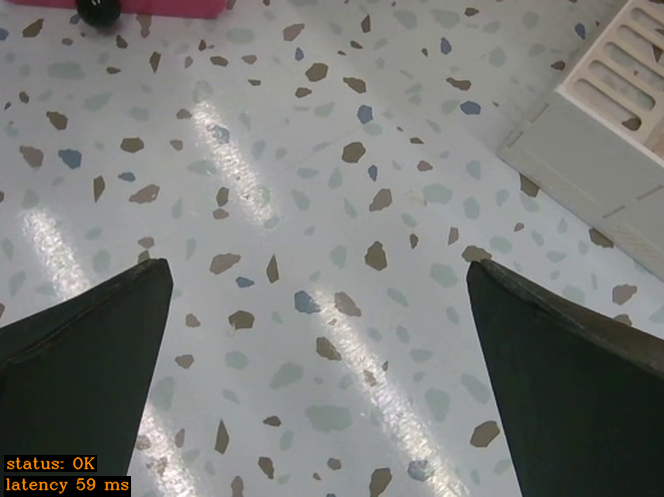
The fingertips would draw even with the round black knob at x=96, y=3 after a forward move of 10.2 in.
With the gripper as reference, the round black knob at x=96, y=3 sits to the left.
